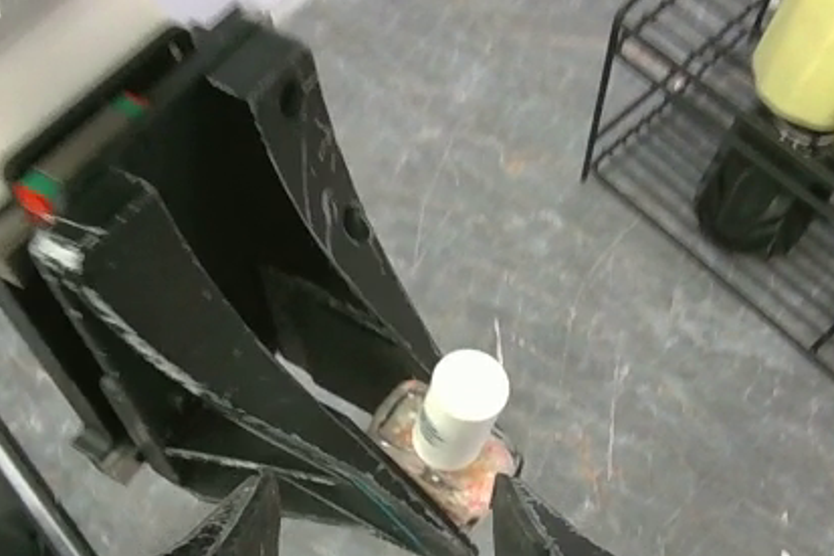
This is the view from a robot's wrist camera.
Lateral alignment with the smooth white cylindrical cap located at (465, 401): which direction should the gripper move?
A: right B: left
Answer:
A
If the gripper moves 0.04 m forward, will its fingertips undershoot the small nail polish bottle?
A: No B: Yes
Answer:
A
How do I get the smooth white cylindrical cap located at (465, 401) to the location of the small nail polish bottle located at (433, 429)? Answer in camera directions: left/right, up/down, forward/back.
Answer:
0.006 m left; 0.006 m down; 0.013 m forward
